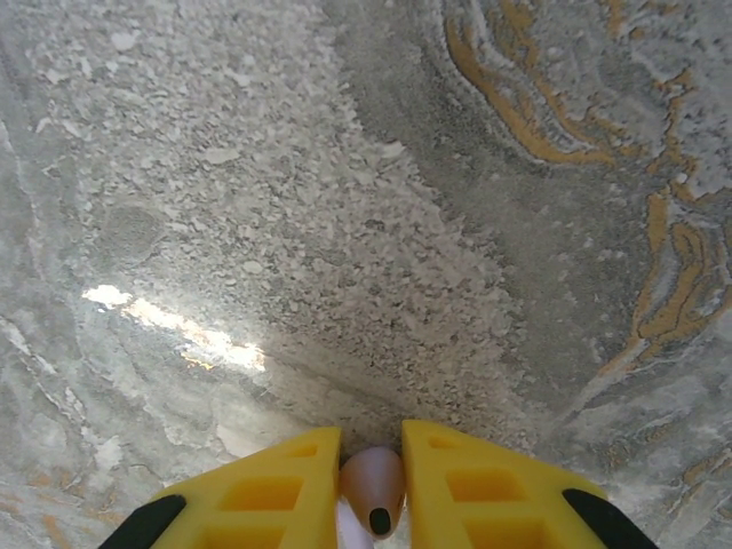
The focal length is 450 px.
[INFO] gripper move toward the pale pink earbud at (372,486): 0.0 cm left; 0.0 cm down; 1.0 cm back
